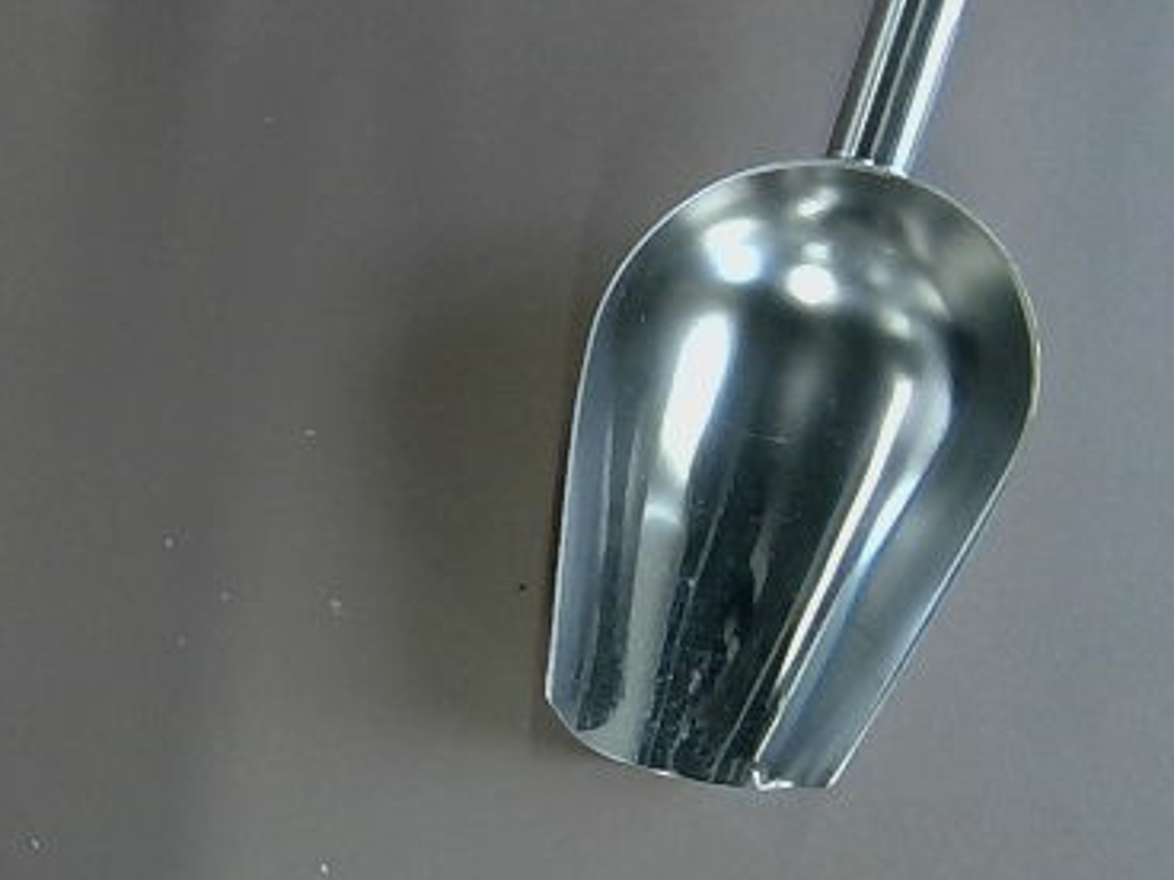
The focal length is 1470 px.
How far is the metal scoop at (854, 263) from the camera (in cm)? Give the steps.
Actual size ≈ 7.9 cm
Opposite edges: (705, 189), (1036, 354)
Size in pixels = √((1036 - 705)² + (354 - 189)²) = 370 px
Distance from the camera = focal length × actual size / size in pixels = 1470 × 7.9 / 370 = 31.4 cm
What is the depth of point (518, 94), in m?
0.36
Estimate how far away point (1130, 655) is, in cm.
35.7
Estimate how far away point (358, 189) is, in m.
0.36
